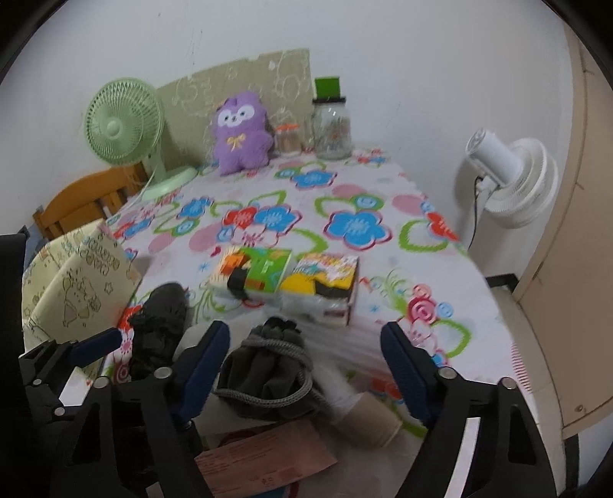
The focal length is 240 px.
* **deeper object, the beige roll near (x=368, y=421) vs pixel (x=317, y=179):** pixel (x=317, y=179)
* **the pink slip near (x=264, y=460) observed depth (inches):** 4.1
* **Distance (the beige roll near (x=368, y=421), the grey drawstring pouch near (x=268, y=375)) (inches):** 2.6
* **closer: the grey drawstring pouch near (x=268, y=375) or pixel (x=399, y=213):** grey drawstring pouch near (x=268, y=375)
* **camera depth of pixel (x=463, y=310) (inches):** 6.8
